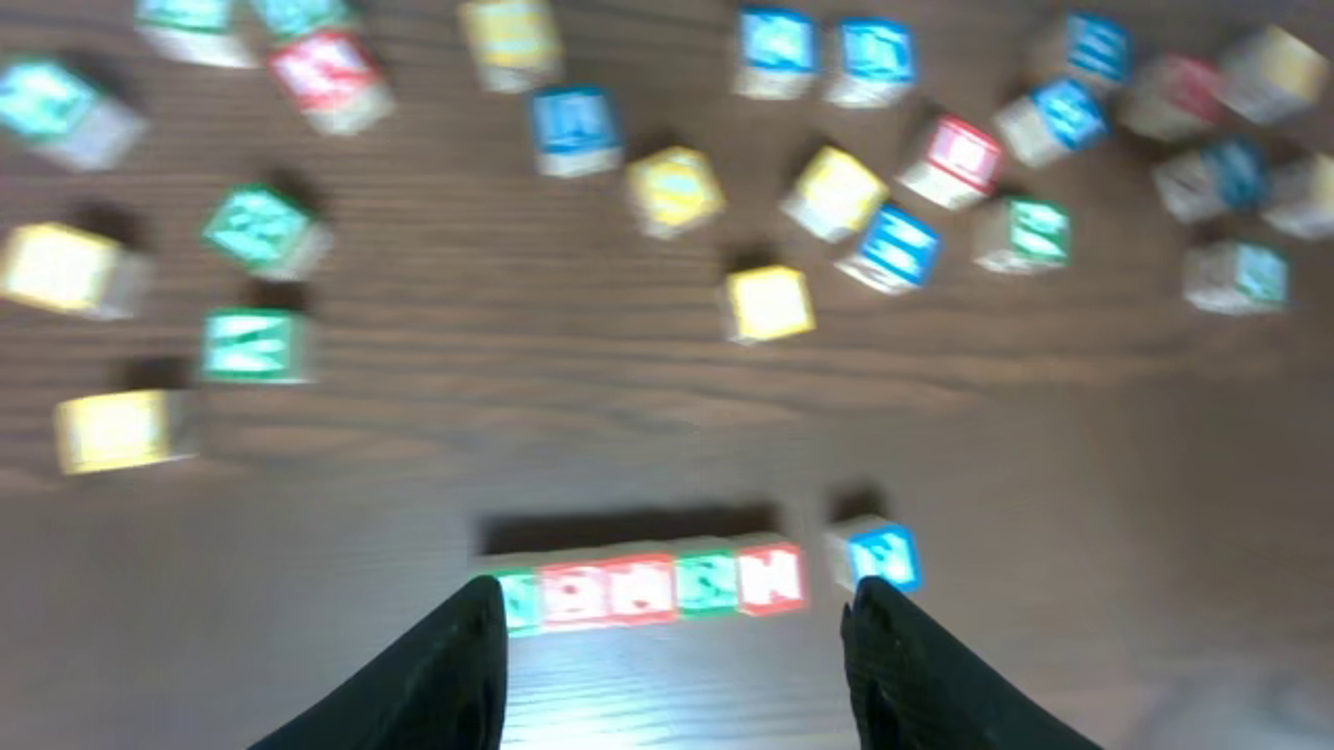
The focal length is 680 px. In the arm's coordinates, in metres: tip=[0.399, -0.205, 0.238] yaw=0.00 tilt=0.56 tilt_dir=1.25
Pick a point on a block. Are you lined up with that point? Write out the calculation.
Block: at (71, 273)
Going straight down, the gripper lands at: (572, 477)
Offset right in the picture ≈ -0.208 m
Offset up in the picture ≈ 0.085 m
Picture right, in the arm's axes = (cos(yaw), sin(yaw)) = (cos(0.00), sin(0.00)) = (1.000, 0.000)
Picture up, in the arm's axes = (-sin(yaw), cos(yaw)) = (0.000, 1.000)
Move = offset right × picture right + offset up × picture up = -0.208 × (1.000, 0.000) + 0.085 × (0.000, 1.000) = (-0.208, 0.085) m
New position = tip + move = (0.399, -0.205) + (-0.208, 0.085) = (0.191, -0.120) m
Length of the move = √((-0.208)² + 0.085²) = 0.225 m
Lined up (within 0.02 m)? 0.225 ≥ 0.02, so no
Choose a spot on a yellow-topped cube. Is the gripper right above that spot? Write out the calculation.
Yellow-topped cube: at (674, 186)
Going straight down, the gripper lands at: (572, 477)
Offset right in the picture ≈ 0.042 m
Offset up in the picture ≈ 0.139 m
Picture right, in the arm's axes = (cos(yaw), sin(yaw)) = (cos(0.00), sin(0.00)) = (1.000, 0.000)
Picture up, in the arm's axes = (-sin(yaw), cos(yaw)) = (0.000, 1.000)
Move = offset right × picture right + offset up × picture up = 0.042 × (1.000, 0.000) + 0.139 × (0.000, 1.000) = (0.042, 0.139) m
New position = tip + move = (0.399, -0.205) + (0.042, 0.139) = (0.441, -0.066) m
Length of the move = √(0.042² + 0.139²) = 0.145 m
Lined up (within 0.02 m)? 0.145 ≥ 0.02, so no
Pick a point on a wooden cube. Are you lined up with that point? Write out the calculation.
Wooden cube: at (121, 430)
Going straight down, the gripper lands at: (572, 477)
Offset right in the picture ≈ -0.186 m
Offset up in the picture ≈ 0.021 m
Picture right, in the arm's axes = (cos(yaw), sin(yaw)) = (cos(0.00), sin(0.00)) = (1.000, 0.000)
Picture up, in the arm's axes = (-sin(yaw), cos(yaw)) = (0.000, 1.000)
Move = offset right × picture right + offset up × picture up = -0.186 × (1.000, 0.000) + 0.021 × (0.000, 1.000) = (-0.186, 0.021) m
New position = tip + move = (0.399, -0.205) + (-0.186, 0.021) = (0.213, -0.184) m
Length of the move = √((-0.186)² + 0.021²) = 0.187 m
Lined up (within 0.02 m)? 0.187 ≥ 0.02, so no
